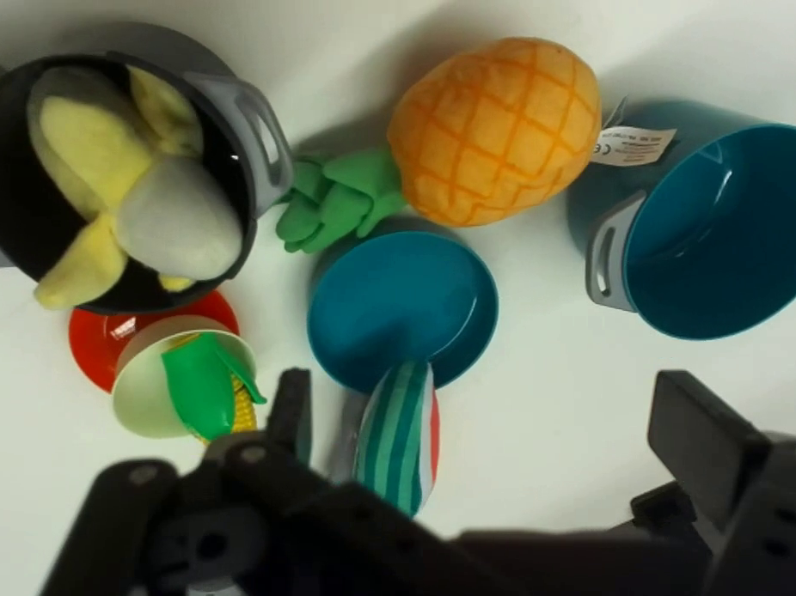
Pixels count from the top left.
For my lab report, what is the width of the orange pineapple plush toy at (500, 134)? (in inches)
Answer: 4 in.
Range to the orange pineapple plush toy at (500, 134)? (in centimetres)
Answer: 27 cm.
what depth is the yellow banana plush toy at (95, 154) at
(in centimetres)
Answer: 25 cm.
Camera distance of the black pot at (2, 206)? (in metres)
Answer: 0.27 m.
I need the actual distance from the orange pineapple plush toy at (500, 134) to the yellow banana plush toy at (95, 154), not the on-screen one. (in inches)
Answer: 7 in.
